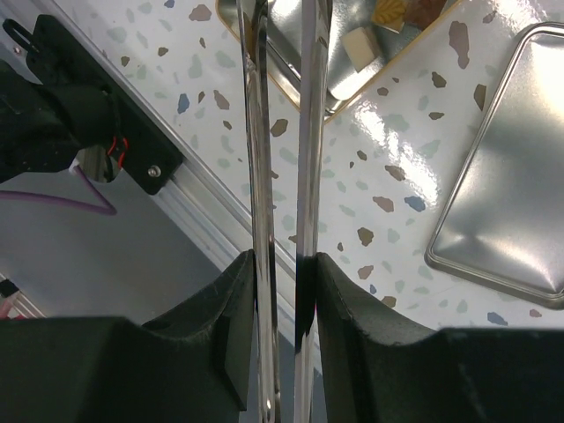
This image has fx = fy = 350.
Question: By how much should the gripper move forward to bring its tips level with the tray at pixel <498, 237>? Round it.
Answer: 9 cm.

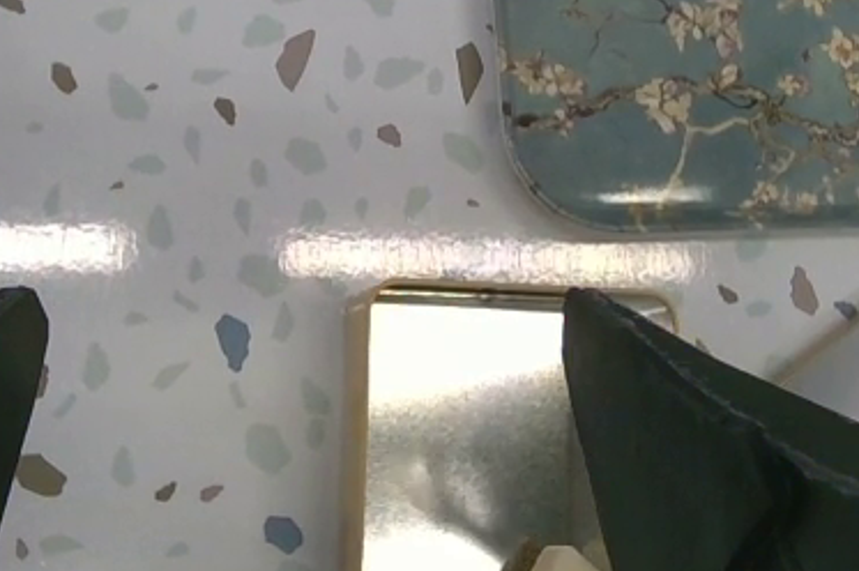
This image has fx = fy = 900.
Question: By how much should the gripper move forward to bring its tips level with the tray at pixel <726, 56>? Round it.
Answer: 21 cm.

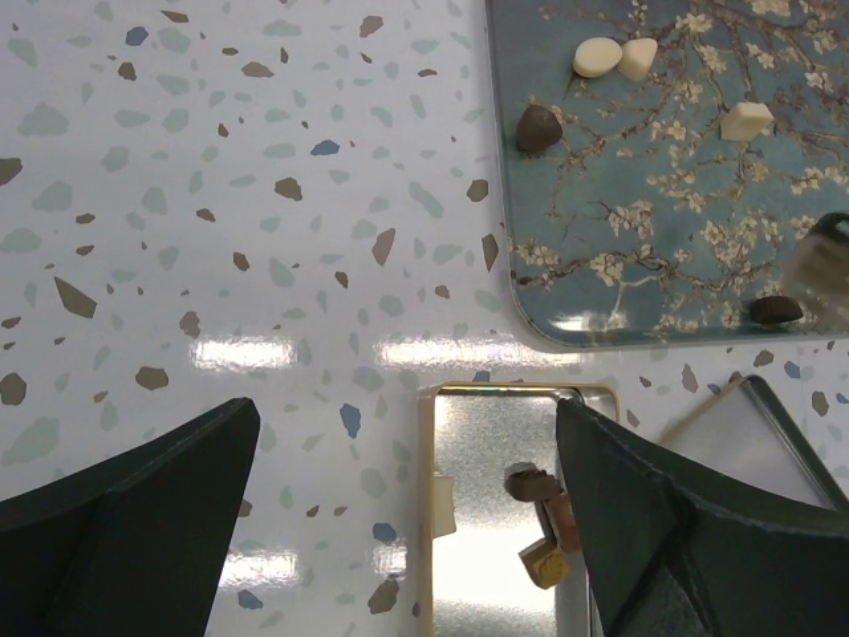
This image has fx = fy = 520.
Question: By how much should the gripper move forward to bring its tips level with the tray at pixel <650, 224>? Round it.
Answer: 23 cm.

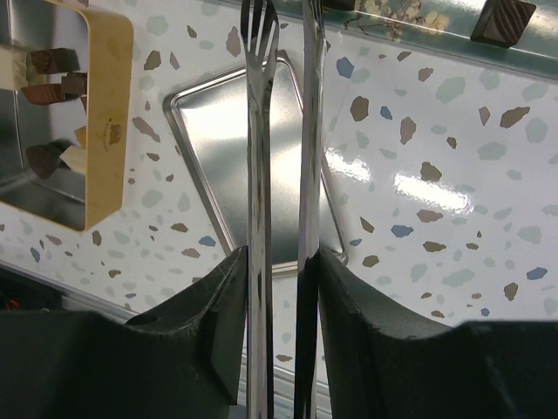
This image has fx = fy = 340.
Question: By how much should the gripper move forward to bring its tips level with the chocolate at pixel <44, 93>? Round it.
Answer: 19 cm.

